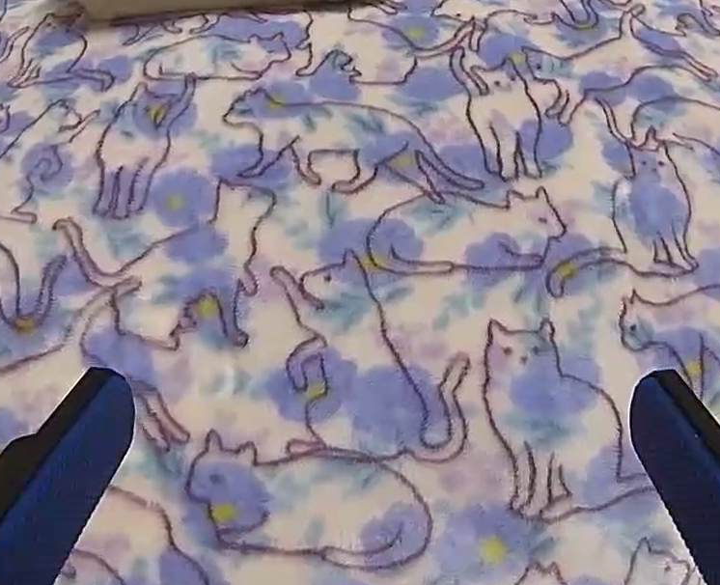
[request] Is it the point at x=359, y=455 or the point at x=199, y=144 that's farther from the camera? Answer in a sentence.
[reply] That's the point at x=199, y=144.
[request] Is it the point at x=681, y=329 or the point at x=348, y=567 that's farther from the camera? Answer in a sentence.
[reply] That's the point at x=681, y=329.
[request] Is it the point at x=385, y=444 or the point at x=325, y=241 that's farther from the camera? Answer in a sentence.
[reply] That's the point at x=325, y=241.
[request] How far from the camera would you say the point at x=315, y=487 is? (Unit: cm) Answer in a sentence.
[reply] The camera is 26.1 centimeters from the point at x=315, y=487.
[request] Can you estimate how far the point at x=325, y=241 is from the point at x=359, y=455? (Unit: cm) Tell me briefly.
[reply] Roughly 11.9 centimeters.
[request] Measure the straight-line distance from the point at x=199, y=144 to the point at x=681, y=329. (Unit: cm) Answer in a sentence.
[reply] The distance is about 30.8 centimeters.
